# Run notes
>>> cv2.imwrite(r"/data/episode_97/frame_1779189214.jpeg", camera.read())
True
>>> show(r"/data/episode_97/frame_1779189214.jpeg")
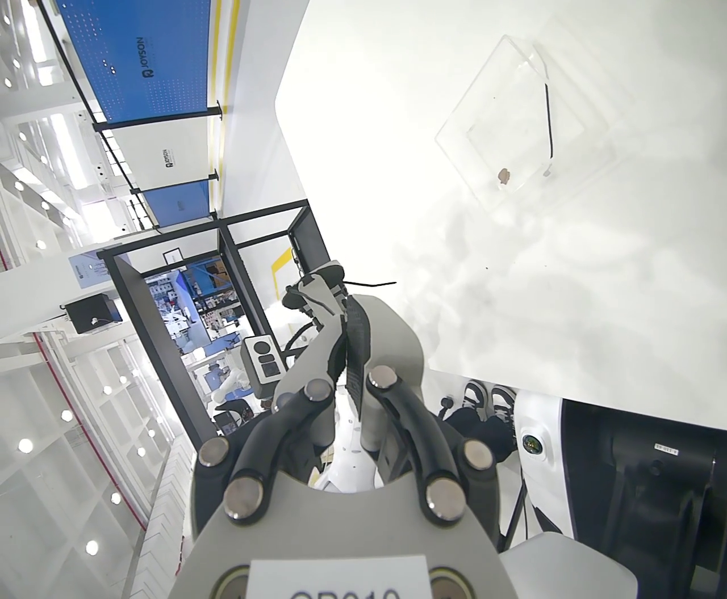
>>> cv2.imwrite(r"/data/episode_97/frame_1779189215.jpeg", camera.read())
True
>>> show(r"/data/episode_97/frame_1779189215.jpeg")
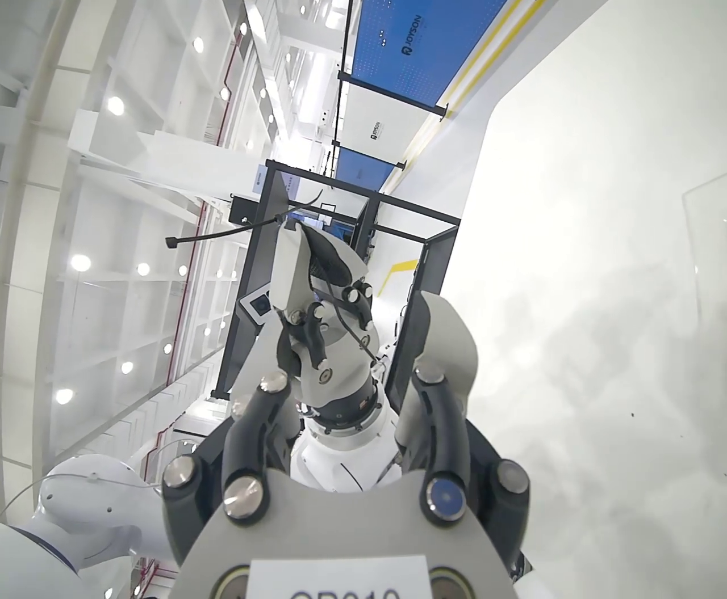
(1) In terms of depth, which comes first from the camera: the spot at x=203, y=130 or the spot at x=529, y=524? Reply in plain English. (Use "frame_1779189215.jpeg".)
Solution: The spot at x=529, y=524 is nearer the lens.
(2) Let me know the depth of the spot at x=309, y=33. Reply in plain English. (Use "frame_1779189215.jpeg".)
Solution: I'd estimate 3.88m.
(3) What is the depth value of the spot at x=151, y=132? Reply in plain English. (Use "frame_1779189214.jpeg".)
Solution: It's about 2.85m away.
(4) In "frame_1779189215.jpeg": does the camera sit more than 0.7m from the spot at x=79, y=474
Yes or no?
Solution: No
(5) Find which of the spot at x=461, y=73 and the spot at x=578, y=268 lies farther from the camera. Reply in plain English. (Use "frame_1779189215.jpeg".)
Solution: The spot at x=461, y=73.
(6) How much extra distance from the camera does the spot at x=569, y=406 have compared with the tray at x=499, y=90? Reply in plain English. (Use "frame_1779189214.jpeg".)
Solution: 0.33m more distance.
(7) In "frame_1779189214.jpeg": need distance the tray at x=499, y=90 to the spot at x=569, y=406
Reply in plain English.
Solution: Approximately 0.62m.
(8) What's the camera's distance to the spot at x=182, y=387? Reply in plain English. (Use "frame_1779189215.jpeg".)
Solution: I'd say 4.42m.
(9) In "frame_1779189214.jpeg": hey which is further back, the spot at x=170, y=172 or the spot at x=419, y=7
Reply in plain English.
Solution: The spot at x=170, y=172 is further away.
